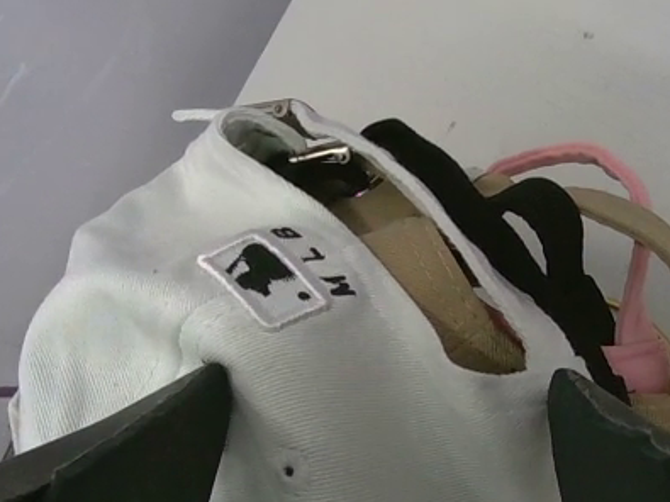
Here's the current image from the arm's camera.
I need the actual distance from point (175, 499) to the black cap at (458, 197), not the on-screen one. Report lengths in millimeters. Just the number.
99
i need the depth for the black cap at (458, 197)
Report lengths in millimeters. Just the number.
171
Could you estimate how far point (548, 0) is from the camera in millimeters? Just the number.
408
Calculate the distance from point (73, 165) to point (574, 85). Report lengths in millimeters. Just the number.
444
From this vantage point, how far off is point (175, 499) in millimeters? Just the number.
116
